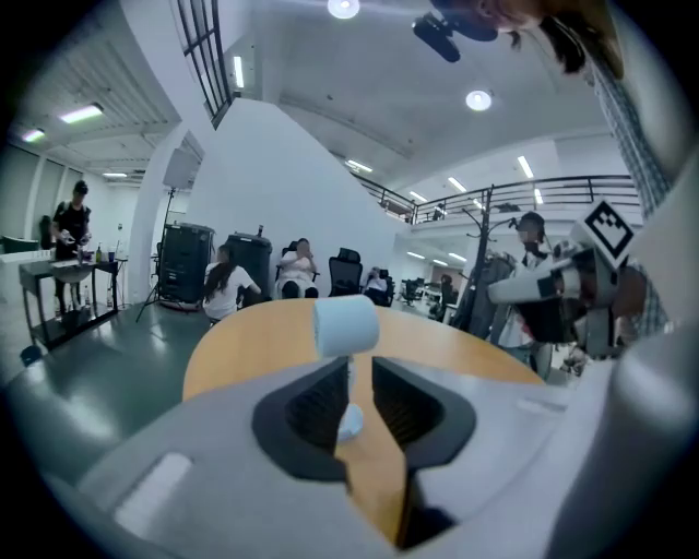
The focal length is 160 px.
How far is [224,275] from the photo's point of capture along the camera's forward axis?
1.108 m

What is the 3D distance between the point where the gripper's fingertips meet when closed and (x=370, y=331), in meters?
0.022

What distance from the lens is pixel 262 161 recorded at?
1917mm

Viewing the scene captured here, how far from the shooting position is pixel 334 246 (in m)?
2.684

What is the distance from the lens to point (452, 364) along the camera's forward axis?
377mm

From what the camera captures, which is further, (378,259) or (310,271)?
(378,259)

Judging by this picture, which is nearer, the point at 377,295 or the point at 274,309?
the point at 274,309

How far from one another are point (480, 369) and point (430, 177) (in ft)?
17.782

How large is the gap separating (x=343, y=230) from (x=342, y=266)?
1.073 meters

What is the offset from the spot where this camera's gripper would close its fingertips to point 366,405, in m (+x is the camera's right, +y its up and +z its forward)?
(0.009, -0.131, 0.093)

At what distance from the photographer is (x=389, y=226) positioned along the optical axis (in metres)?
3.129

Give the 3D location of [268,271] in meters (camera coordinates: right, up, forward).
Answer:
(-1.058, 0.085, 1.887)

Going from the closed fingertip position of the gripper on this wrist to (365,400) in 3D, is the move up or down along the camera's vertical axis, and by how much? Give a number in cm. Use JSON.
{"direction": "down", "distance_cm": 13.0}

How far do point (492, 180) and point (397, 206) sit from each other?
131.71 inches

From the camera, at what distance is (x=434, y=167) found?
3949mm

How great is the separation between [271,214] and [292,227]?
35.7 cm

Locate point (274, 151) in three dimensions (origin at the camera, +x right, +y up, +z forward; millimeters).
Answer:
(-1187, 1898, 1957)

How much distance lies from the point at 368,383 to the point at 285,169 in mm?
2783

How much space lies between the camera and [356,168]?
17.977 ft

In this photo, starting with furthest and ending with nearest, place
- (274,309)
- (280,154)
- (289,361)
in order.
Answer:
(280,154) > (274,309) > (289,361)

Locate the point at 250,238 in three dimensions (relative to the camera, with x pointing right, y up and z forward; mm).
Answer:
(-1128, 433, 1597)

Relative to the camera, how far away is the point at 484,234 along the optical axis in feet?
2.846

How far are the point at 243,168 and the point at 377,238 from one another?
98.30 inches

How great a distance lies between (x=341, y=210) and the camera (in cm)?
262.2

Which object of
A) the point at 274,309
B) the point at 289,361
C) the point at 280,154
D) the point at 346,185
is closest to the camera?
the point at 289,361

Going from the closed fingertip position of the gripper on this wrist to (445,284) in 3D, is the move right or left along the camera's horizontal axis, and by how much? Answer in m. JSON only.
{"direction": "right", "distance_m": 1.530}
